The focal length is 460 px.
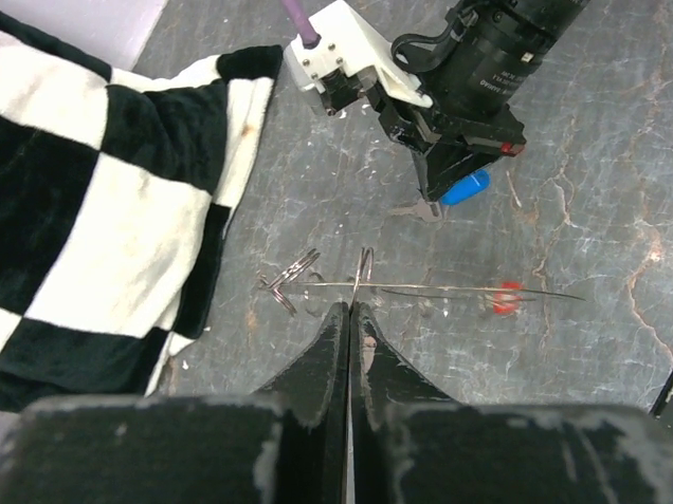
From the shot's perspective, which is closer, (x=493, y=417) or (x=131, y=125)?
(x=493, y=417)

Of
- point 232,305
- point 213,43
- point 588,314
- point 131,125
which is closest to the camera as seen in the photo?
point 588,314

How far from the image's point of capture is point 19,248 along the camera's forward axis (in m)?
0.379

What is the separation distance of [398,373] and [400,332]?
318 millimetres

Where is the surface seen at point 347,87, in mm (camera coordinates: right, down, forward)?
(6, -87, 241)

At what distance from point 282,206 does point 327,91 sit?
251 millimetres

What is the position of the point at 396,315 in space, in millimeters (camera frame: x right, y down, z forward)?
(53, 56, 404)

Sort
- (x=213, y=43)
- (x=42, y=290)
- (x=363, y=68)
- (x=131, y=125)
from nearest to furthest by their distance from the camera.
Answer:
(x=363, y=68)
(x=42, y=290)
(x=131, y=125)
(x=213, y=43)

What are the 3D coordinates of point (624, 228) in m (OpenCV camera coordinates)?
(0.219, -0.018, 0.337)

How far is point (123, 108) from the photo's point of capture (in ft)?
1.430

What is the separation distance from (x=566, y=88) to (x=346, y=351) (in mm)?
370

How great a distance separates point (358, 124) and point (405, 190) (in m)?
0.091

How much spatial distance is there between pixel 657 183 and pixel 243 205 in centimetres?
38.4

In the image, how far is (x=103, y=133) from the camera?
0.412 meters

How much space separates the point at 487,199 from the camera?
0.388 metres

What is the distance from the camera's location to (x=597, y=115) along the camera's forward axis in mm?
360

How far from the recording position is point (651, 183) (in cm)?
33.4

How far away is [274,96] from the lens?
0.514 m

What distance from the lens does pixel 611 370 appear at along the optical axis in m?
0.323

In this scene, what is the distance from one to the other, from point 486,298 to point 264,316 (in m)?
0.219

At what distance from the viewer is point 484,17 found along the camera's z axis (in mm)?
239

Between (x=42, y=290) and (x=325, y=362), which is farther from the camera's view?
(x=42, y=290)
